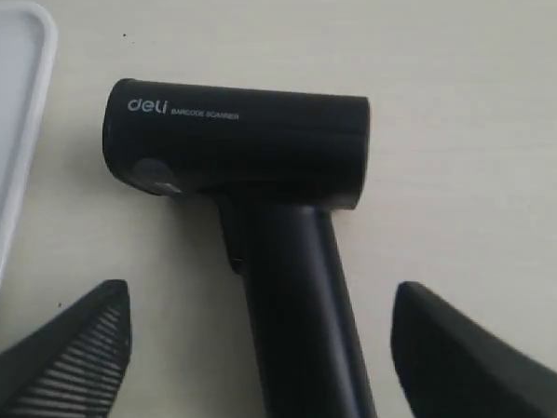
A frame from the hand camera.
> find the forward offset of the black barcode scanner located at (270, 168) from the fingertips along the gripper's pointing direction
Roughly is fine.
6 centimetres more.
